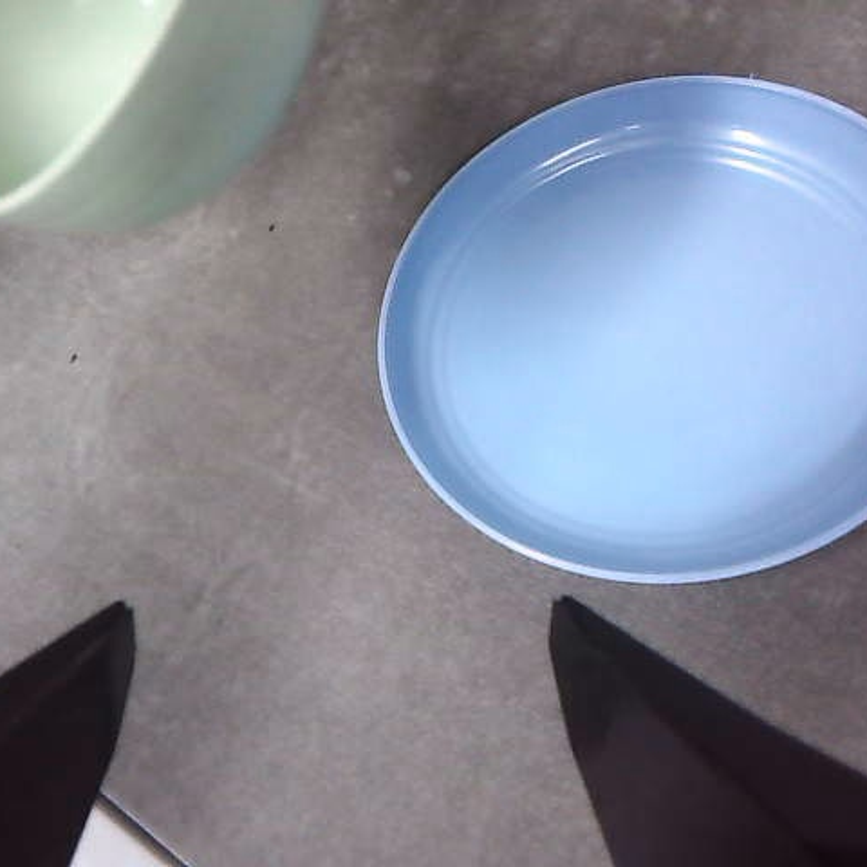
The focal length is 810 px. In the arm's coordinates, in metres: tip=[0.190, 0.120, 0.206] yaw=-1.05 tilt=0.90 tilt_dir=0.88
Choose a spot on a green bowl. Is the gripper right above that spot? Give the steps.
Green bowl: at (112, 102)
Going straight down, the gripper lands at: (557, 743)
Gap right in the picture ≈ -0.057 m
Gap up in the picture ≈ 0.126 m
Picture right, in the arm's axes = (cos(yaw), sin(yaw)) = (cos(-1.05), sin(-1.05)) = (0.498, -0.867)
Picture up, in the arm's axes = (-sin(yaw), cos(yaw)) = (0.867, 0.498)
Move = gap right × picture right + gap up × picture up = -0.057 × (0.498, -0.867) + 0.126 × (0.867, 0.498) = (0.081, 0.112) m
Goal = tip + move = (0.190, 0.120) + (0.081, 0.112) = (0.271, 0.232) m
Length of the move = √(0.081² + 0.112²) = 0.138 m
Lined up (within 0.02 m)? 0.138 ≥ 0.02, so no
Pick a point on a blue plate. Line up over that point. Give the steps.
Blue plate: at (663, 326)
Going straight down, the gripper lands at: (557, 743)
Gap right in the picture ≈ 0.058 m
Gap up in the picture ≈ 0.147 m
Picture right, in the arm's axes = (cos(yaw), sin(yaw)) = (cos(-1.05), sin(-1.05)) = (0.498, -0.867)
Picture up, in the arm's axes = (-sin(yaw), cos(yaw)) = (0.867, 0.498)
Move = gap right × picture right + gap up × picture up = 0.058 × (0.498, -0.867) + 0.147 × (0.867, 0.498) = (0.156, 0.023) m
Goal = tip + move = (0.190, 0.120) + (0.156, 0.023) = (0.346, 0.143) m
Length of the move = √(0.156² + 0.023²) = 0.158 m
Already lined up (within 0.02 m)? 0.158 ≥ 0.02, so no
